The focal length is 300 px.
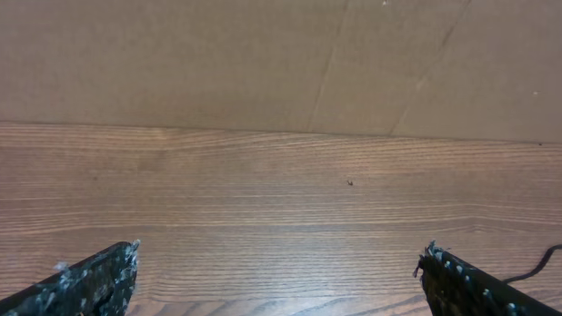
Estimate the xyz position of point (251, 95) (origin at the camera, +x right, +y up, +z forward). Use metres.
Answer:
(-0.043, 0.091, 0.431)

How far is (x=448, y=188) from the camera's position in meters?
0.46

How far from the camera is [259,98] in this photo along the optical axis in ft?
1.43

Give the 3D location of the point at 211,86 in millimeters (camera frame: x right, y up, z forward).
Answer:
(-98, 101, 416)

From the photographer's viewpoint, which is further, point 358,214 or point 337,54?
point 358,214

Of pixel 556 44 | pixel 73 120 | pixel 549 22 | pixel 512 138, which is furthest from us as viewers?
pixel 512 138

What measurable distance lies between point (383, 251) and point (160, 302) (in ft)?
0.90

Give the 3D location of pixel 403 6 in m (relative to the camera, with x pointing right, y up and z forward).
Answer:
(0.142, 0.175, 0.337)

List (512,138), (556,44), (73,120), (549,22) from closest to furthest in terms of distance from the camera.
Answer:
(549,22)
(556,44)
(73,120)
(512,138)

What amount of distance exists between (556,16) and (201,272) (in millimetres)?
526

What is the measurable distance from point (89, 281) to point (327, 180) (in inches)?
15.35

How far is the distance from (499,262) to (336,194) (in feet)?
0.77

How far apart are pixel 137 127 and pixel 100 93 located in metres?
0.07

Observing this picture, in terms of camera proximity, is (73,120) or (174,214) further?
(73,120)

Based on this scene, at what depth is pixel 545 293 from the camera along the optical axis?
14.76 inches

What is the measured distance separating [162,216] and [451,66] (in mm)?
441

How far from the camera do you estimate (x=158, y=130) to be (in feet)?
1.53

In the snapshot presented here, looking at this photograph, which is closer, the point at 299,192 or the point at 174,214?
the point at 174,214

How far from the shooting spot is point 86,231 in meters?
0.36

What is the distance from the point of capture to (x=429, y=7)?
339mm

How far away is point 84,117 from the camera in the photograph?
0.45 m

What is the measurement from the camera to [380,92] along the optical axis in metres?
0.44

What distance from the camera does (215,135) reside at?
47.2cm
